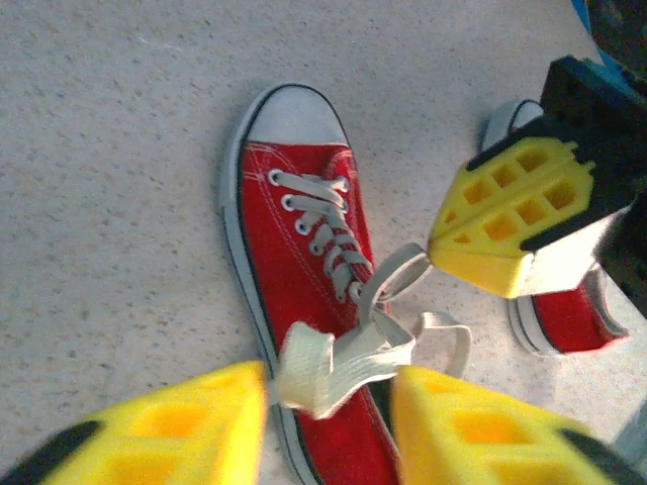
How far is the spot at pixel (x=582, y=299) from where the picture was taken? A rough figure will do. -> 0.30 m
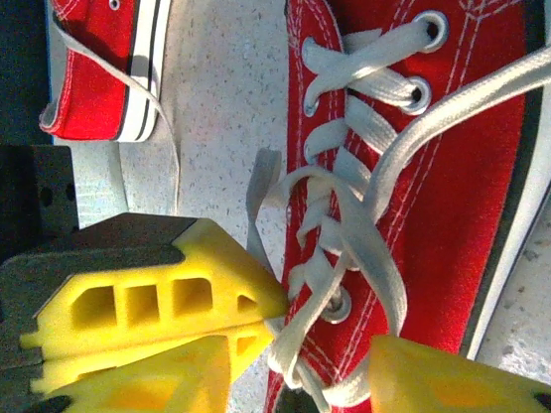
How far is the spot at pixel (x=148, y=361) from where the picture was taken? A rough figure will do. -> 0.08 m
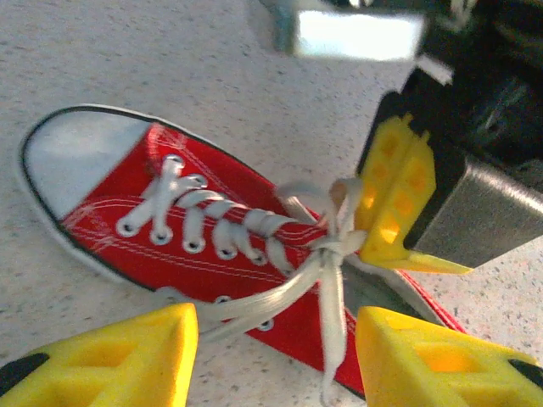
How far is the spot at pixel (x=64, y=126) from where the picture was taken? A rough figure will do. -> 0.16 m
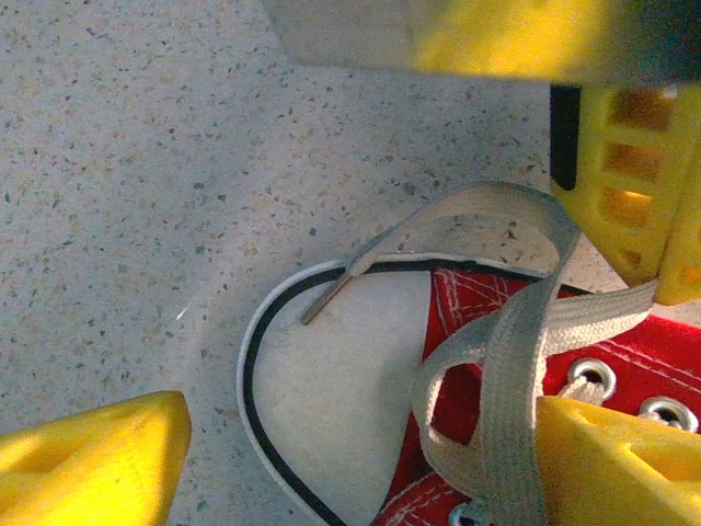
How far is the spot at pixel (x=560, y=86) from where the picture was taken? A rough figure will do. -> 0.08 m
